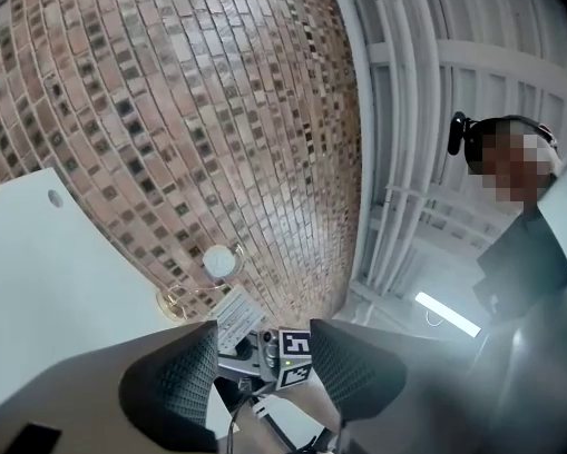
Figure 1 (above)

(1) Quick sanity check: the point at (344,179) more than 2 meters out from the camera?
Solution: No
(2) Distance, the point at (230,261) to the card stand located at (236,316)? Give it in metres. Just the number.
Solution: 0.43
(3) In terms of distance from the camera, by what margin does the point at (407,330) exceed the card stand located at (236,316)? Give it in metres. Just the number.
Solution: 1.74
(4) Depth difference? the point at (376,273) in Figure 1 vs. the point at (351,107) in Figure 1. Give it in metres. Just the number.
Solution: 1.17
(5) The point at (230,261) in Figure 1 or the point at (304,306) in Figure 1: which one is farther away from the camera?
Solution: point at (304,306) in Figure 1
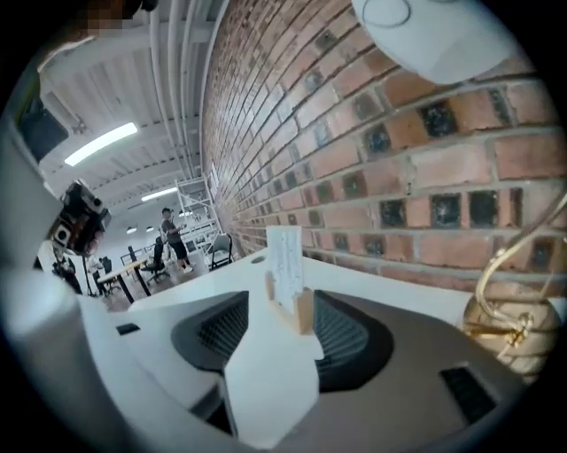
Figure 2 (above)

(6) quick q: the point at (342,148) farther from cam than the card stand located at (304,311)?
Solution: Yes
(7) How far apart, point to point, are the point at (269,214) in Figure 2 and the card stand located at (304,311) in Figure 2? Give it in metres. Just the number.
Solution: 0.44
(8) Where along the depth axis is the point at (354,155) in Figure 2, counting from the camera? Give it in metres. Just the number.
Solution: 0.20
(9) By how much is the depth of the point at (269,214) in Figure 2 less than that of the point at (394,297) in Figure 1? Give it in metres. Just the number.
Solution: 1.73
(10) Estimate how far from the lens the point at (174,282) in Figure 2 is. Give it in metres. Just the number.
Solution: 2.30
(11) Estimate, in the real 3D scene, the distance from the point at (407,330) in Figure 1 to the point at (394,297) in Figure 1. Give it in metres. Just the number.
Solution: 0.56
